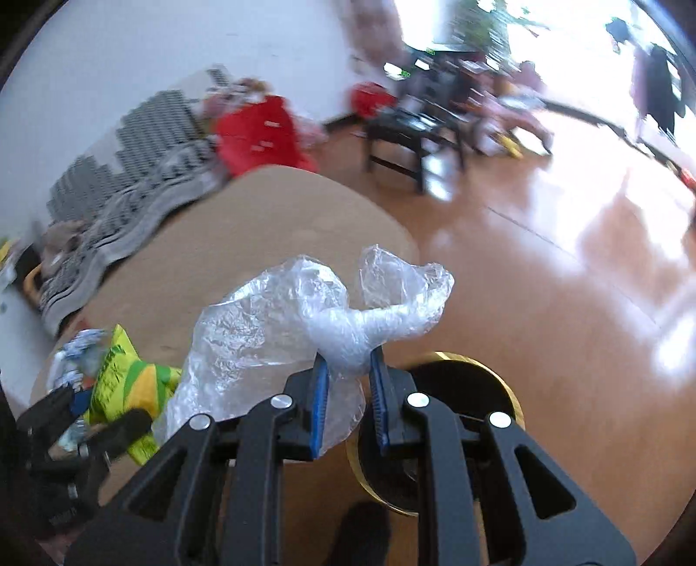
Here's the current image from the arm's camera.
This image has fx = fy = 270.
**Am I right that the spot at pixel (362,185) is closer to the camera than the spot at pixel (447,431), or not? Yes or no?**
no

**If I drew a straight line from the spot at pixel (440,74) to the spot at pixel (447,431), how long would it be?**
Approximately 1688 mm.

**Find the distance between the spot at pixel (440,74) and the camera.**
About 1094 mm.

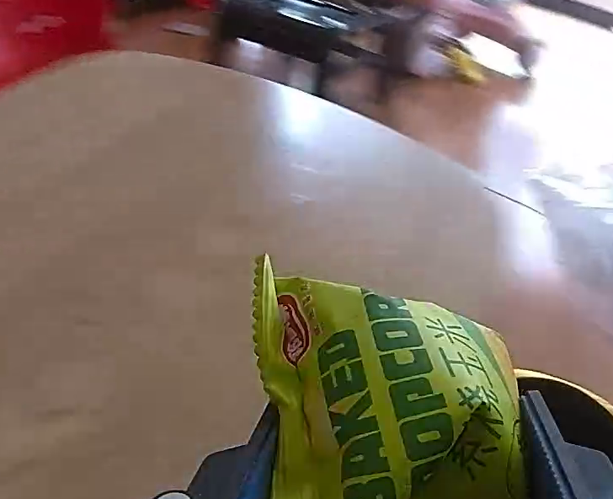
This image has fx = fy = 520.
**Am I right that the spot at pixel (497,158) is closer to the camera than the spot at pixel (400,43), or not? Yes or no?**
yes

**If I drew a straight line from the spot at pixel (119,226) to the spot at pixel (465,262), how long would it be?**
Approximately 217 mm.

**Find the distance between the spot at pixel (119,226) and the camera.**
About 317 mm.

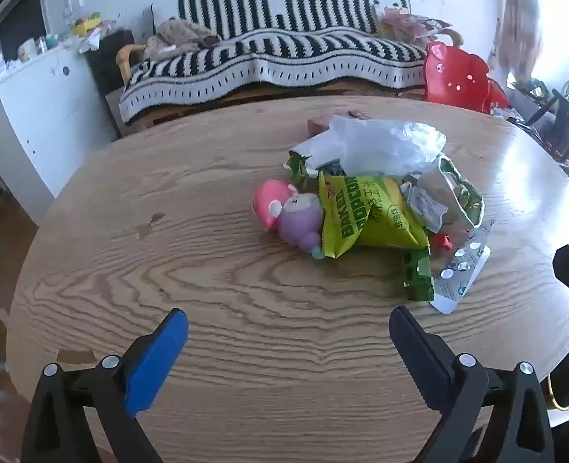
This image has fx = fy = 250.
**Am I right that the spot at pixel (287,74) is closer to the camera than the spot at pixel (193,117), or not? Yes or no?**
no

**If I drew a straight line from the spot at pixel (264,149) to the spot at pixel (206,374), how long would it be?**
Approximately 275 mm.

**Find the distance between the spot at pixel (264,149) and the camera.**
About 322 mm.

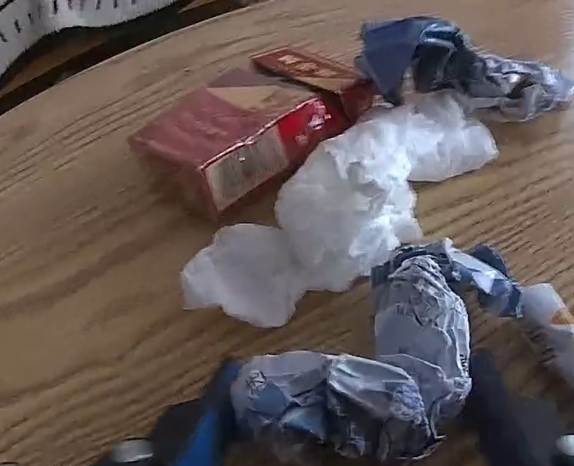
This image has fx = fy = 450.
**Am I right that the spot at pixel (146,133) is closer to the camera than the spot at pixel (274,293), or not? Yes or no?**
no

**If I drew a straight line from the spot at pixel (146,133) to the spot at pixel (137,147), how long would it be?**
Approximately 7 mm.

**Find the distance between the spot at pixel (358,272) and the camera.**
About 128 mm.

